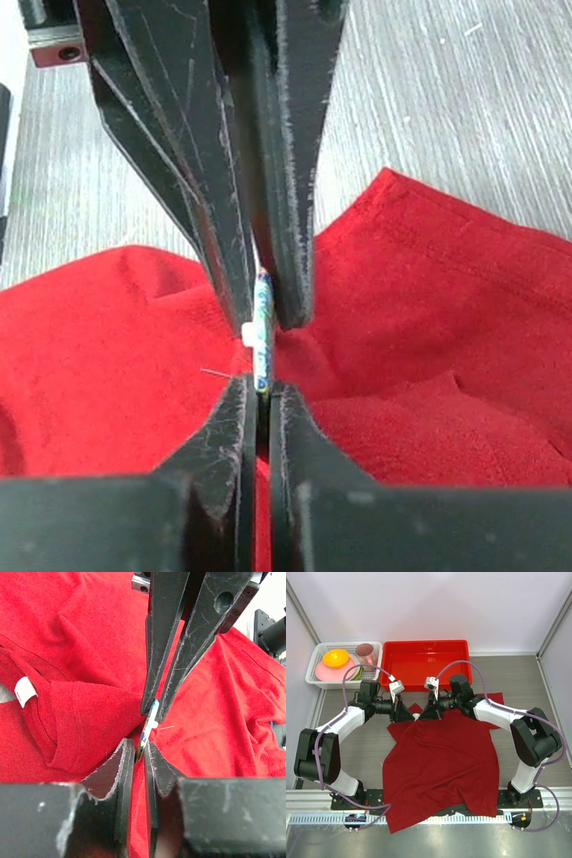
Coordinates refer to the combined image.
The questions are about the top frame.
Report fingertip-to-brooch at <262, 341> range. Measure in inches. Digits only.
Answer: 0.7
